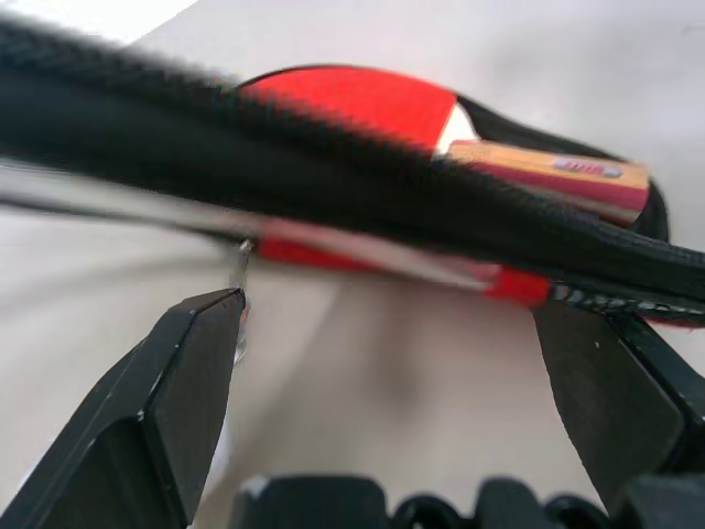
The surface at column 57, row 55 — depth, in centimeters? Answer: Around 5.1 cm.
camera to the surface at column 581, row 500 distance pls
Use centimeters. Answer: Around 5.7 cm.
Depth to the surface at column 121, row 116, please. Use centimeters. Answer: Around 5.3 cm.
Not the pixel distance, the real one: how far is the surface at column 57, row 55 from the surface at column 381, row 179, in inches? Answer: Around 1.7 in.
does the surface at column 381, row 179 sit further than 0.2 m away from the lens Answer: No.
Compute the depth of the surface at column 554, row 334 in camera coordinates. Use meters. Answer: Around 0.091 m.
